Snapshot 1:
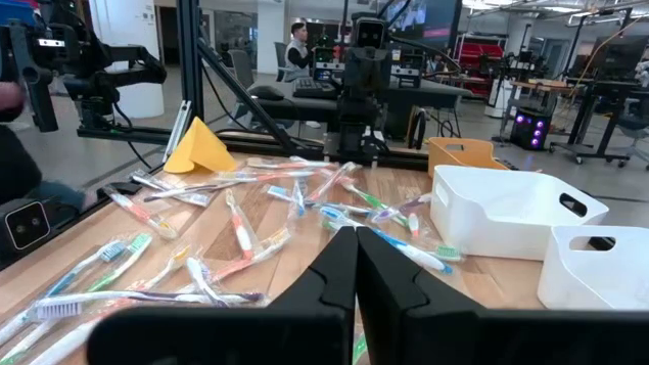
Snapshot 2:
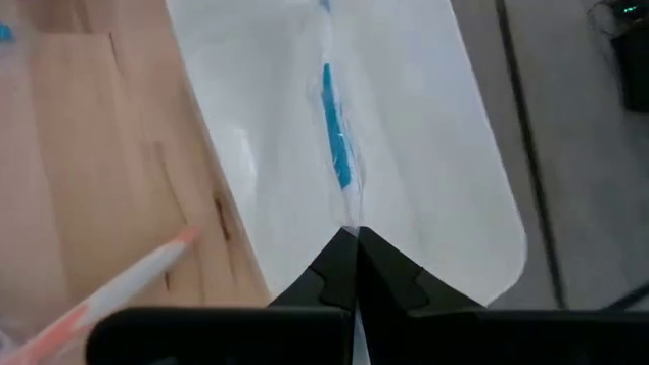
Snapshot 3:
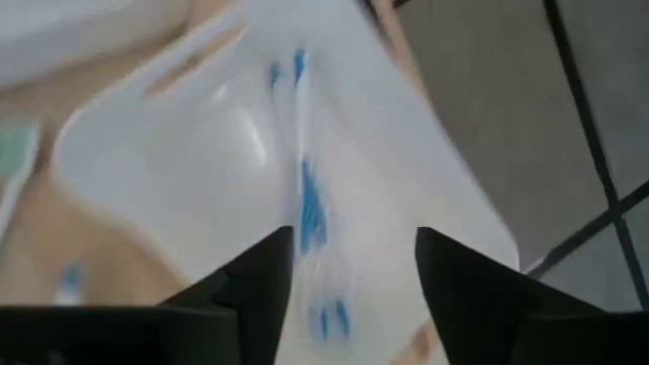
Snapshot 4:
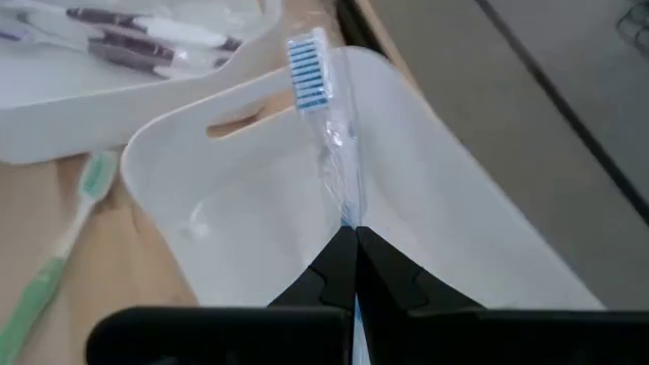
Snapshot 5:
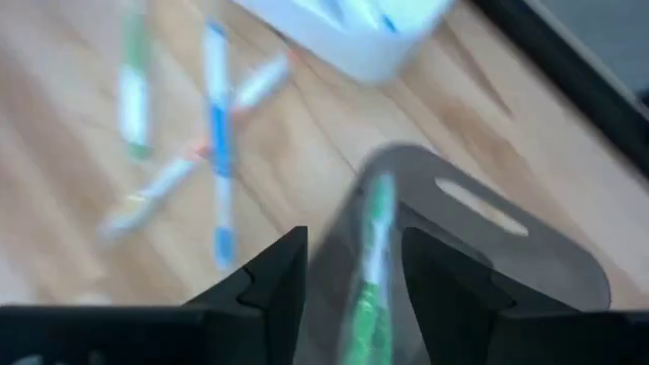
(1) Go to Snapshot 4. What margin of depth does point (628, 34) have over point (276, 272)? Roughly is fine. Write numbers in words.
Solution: one hundred seventy-five centimetres
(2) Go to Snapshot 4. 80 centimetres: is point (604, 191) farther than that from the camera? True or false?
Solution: true
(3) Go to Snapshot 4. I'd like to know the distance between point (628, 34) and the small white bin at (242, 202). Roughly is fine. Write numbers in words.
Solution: two hundred sixty-seven centimetres
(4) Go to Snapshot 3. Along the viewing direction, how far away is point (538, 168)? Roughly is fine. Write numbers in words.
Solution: one hundred thirty-nine centimetres
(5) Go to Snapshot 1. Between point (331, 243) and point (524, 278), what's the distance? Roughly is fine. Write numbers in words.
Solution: forty centimetres
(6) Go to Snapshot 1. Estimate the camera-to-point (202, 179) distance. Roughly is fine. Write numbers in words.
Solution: sixty centimetres
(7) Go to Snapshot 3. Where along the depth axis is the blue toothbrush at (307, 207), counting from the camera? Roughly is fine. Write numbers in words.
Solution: twenty-two centimetres
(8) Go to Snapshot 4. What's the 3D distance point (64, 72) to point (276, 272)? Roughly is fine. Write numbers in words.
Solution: twenty-one centimetres
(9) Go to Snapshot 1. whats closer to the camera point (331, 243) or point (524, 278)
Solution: point (331, 243)
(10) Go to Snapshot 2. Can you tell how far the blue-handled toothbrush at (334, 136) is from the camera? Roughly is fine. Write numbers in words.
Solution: twenty-three centimetres
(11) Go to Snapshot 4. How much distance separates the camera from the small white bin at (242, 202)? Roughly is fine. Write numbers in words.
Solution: twenty-one centimetres
